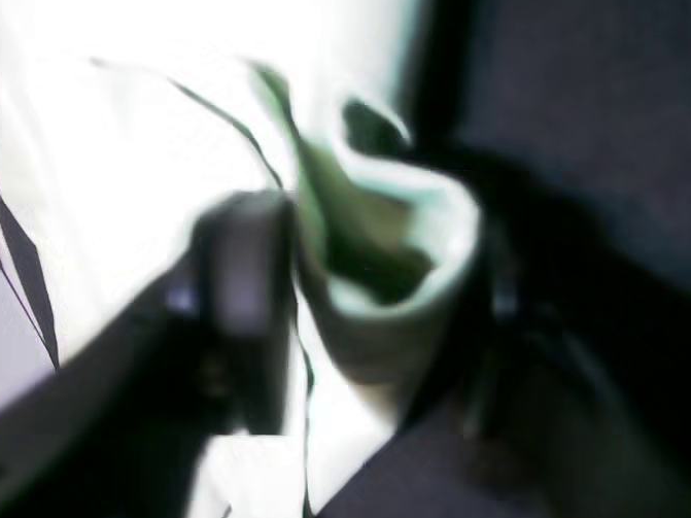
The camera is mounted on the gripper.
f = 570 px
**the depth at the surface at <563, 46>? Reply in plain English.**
From the viewpoint of this photo, the surface at <563, 46> is 0.086m away.

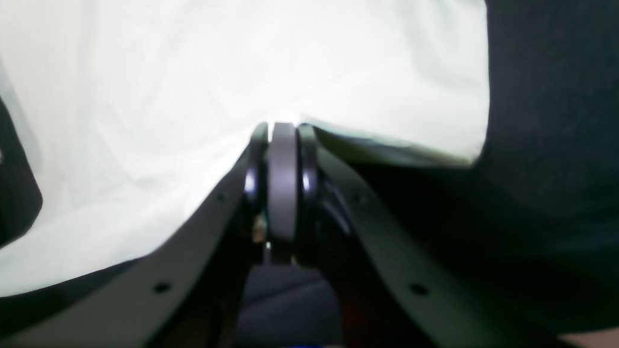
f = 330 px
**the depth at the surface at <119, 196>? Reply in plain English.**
From the viewpoint of this photo, the surface at <119, 196> is 0.371m away.

